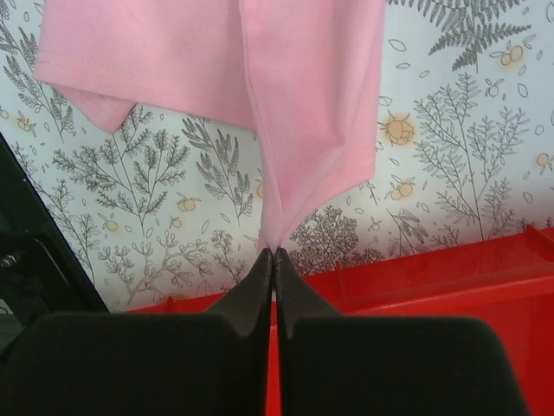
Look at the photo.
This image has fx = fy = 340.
Compute the norm of the vector from point (81, 216) to point (190, 22). (in cm) Answer in JSON.
=> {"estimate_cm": 17.3}
Compute the norm of the vector from point (536, 74) to point (338, 27). (in cm) Answer in JSON.
=> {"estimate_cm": 13.5}
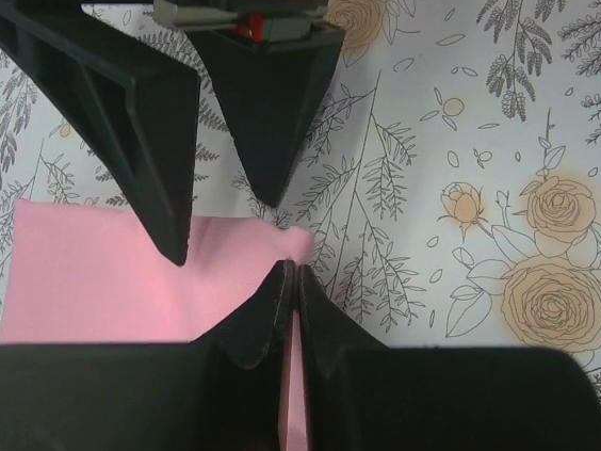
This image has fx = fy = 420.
Compute the norm of the vector from point (428, 21) to point (465, 323). (in cm) Answer in JSON.
=> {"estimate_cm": 14.7}
Compute the norm of the vector from point (402, 76) to point (82, 85). (in cm) Answer in JSON.
=> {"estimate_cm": 14.4}
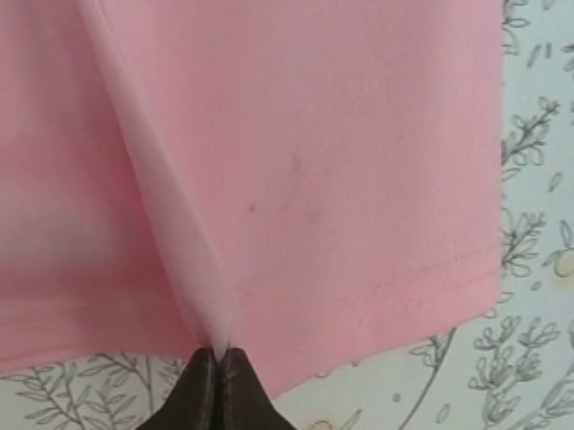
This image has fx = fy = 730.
Compute the norm of the vector from point (66, 34) to point (163, 319). (in cm) Answer in JSON.
=> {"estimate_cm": 7.3}
Compute the norm of the vector from point (56, 308) to point (437, 80). (in cm) Answer in JSON.
=> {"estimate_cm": 10.9}
